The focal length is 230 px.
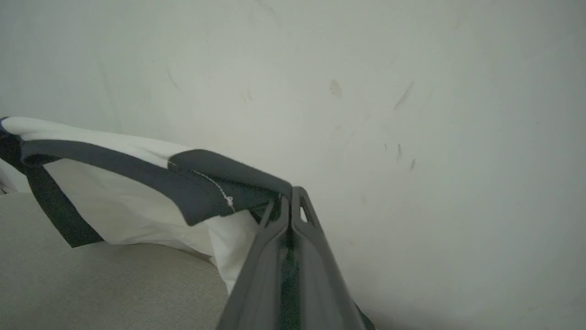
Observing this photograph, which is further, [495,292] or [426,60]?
[495,292]

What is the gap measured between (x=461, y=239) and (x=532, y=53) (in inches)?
8.48

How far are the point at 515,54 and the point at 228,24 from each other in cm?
24.5

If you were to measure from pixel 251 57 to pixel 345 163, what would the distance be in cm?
15.2

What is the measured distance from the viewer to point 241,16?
20.4 cm

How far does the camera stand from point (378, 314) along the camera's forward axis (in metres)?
0.414

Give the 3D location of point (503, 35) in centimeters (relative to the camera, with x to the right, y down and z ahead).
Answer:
(16.3, -9.9, 16.4)

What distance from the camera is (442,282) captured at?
329 millimetres

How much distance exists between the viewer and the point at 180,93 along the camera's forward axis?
0.265 metres

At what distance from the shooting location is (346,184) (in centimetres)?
27.7

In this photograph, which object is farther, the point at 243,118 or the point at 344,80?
the point at 243,118

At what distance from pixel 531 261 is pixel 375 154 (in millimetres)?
253

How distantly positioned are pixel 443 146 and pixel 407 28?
0.386 feet

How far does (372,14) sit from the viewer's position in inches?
7.05

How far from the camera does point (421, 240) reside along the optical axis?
295mm

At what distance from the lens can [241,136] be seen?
0.909 ft

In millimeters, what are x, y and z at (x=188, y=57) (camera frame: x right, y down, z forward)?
(-110, -114, 239)

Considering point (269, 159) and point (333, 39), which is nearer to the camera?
point (333, 39)

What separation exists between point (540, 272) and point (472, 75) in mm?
295

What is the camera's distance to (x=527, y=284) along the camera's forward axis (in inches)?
11.52

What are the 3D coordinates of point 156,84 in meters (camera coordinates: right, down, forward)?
(-0.161, -0.096, 0.266)

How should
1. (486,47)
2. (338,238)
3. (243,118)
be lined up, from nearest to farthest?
(486,47) → (243,118) → (338,238)

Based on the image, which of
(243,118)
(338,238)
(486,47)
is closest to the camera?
(486,47)
